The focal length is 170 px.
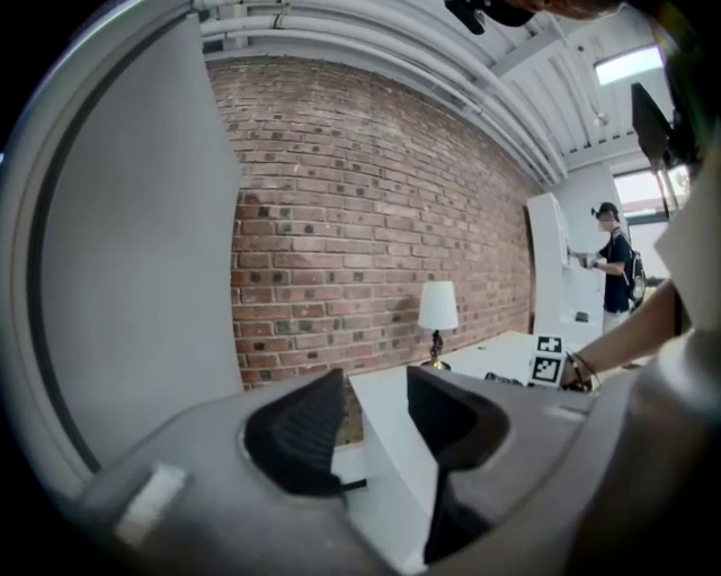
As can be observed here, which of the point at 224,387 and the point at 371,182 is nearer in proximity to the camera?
the point at 224,387

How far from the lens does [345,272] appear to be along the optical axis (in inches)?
24.43

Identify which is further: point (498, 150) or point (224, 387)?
point (498, 150)

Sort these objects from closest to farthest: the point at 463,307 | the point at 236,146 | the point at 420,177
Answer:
the point at 236,146
the point at 420,177
the point at 463,307

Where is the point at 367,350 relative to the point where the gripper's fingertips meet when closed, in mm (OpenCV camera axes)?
(-11, 212, 542)

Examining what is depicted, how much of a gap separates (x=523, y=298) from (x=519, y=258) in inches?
13.82

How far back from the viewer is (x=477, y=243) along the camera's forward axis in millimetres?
901

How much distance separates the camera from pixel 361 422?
636 millimetres

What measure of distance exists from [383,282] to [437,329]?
10.63 inches

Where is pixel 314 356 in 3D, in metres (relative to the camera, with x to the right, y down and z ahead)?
(-0.195, 0.263, 0.578)

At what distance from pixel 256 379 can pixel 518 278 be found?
1786 millimetres

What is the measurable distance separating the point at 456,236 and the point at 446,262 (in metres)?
0.169

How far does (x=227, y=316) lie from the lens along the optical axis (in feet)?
1.280

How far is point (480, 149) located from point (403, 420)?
1.755 metres

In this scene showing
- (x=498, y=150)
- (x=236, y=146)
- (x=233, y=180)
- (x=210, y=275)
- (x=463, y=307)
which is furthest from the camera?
(x=498, y=150)

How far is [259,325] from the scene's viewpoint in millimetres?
511

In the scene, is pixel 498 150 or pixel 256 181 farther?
pixel 498 150

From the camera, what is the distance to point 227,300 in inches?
15.61

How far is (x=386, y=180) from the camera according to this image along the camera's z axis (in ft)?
2.240

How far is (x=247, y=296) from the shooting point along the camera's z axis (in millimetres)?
497

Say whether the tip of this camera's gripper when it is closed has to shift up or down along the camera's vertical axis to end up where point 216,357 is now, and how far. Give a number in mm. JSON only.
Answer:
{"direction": "down", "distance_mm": 120}

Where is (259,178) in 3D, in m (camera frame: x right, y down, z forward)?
(-0.396, -0.388, 0.499)

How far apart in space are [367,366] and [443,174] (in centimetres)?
104.6

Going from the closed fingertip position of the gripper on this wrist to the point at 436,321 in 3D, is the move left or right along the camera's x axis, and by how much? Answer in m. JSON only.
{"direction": "right", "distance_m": 0.232}

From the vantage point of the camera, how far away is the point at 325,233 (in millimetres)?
592

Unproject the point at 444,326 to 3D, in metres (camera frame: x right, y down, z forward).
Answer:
(0.266, 0.150, 0.559)

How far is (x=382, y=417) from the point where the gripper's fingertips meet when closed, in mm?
428
